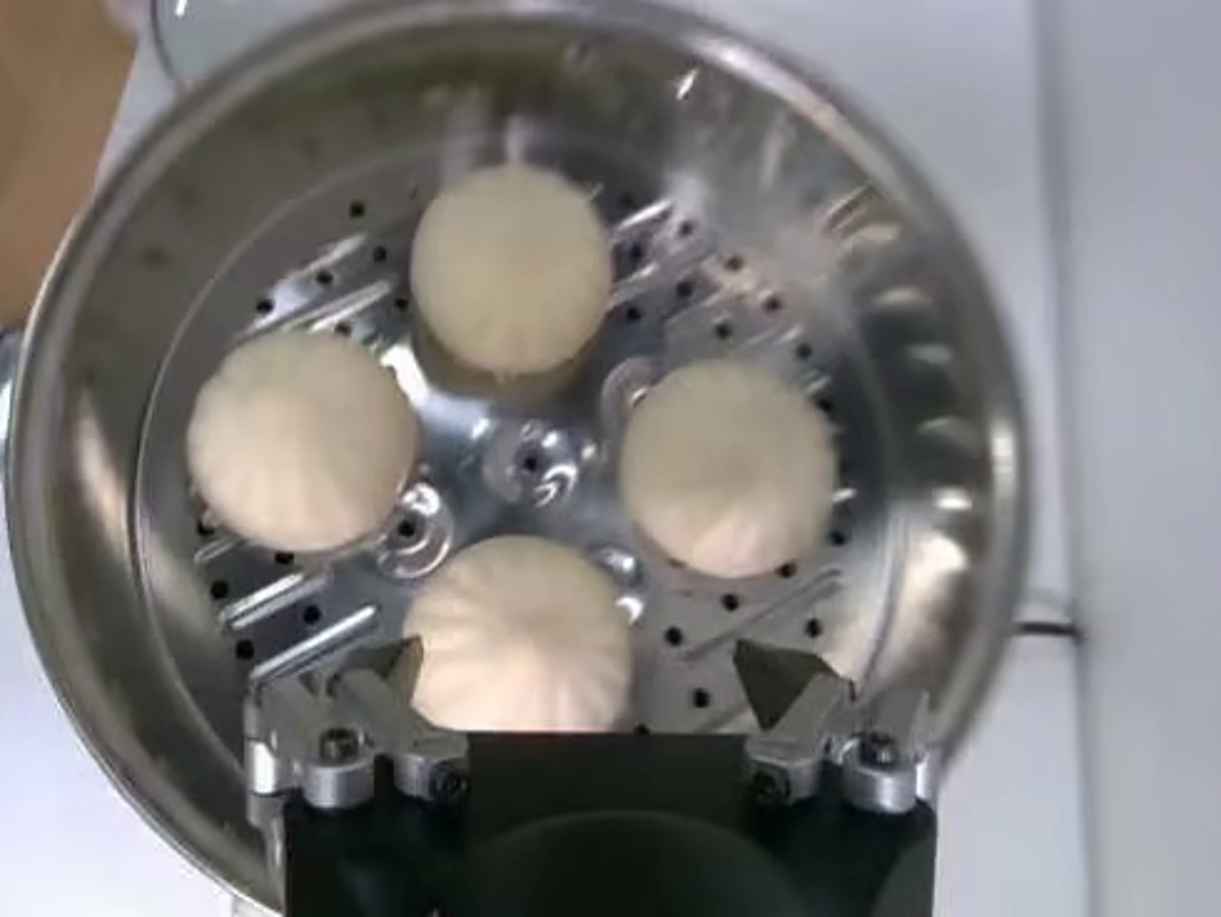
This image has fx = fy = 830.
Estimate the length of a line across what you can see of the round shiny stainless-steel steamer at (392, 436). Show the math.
Real size ≈ 29.3 cm
Edge pixels: (14, 524), (987, 298)
Size in the image = √((987 - 14)² + (524 - 298)²) = 999 px
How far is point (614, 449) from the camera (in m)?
0.314
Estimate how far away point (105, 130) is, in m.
1.348
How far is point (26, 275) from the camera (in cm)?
127.2
